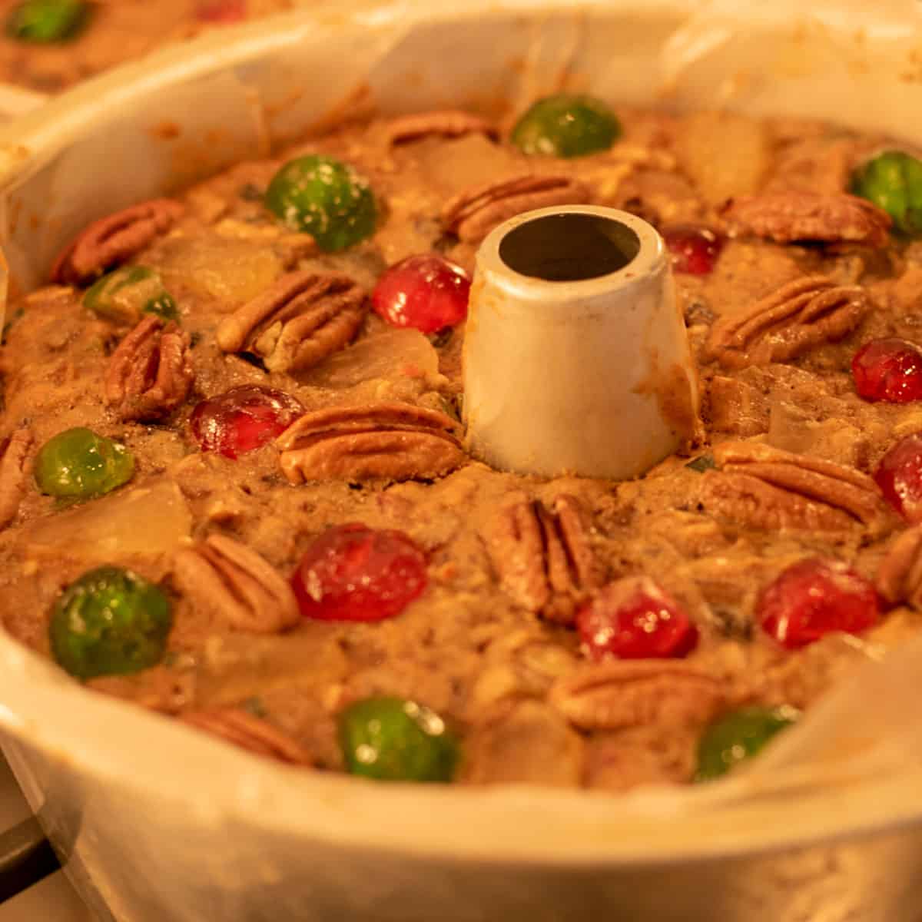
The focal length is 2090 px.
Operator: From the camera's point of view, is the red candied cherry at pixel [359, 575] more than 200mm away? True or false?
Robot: true
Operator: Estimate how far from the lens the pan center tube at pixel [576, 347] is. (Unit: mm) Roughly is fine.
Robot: The camera sees the pan center tube at pixel [576, 347] at a depth of 340mm.
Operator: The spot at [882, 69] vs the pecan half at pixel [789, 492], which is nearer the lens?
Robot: Between the pecan half at pixel [789, 492] and the spot at [882, 69], the nearer to the camera turns out to be the pecan half at pixel [789, 492].
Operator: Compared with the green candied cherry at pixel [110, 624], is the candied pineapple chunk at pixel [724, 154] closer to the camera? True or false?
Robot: false
